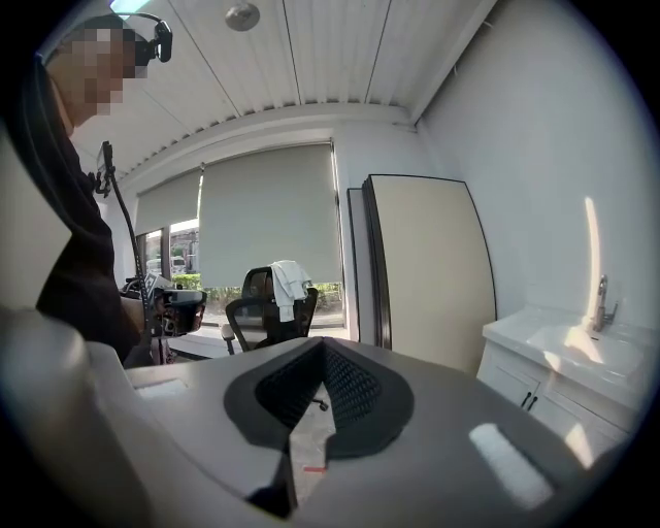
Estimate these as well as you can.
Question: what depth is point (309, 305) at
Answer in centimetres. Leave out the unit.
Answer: 96.5

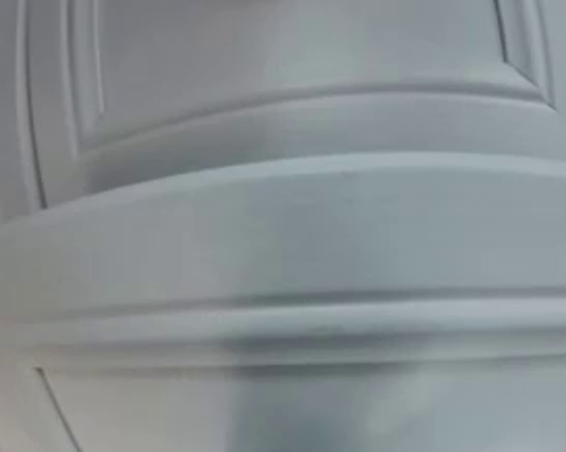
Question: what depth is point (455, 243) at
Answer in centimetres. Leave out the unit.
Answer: 7.8

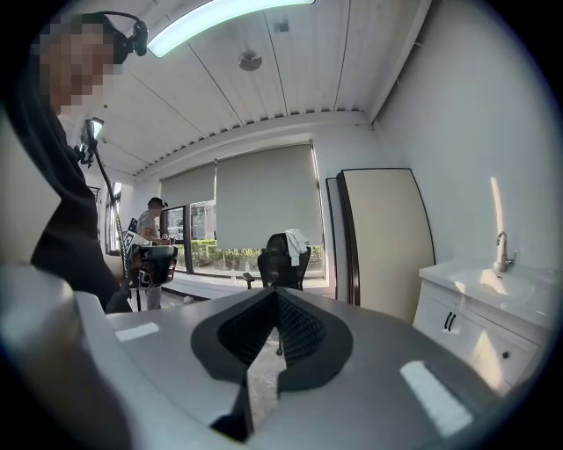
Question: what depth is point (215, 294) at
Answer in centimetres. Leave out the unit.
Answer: 199.8

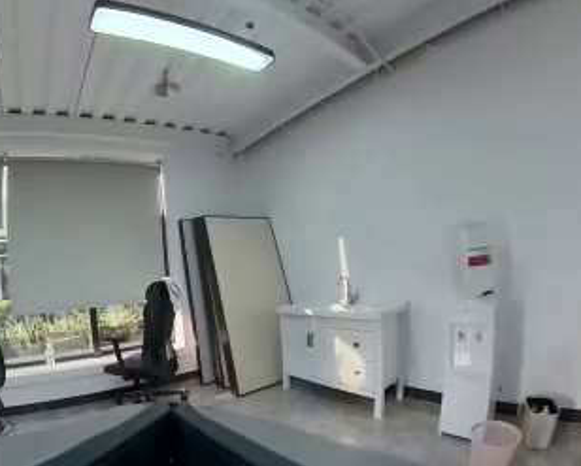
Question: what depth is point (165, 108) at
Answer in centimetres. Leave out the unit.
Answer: 279.5

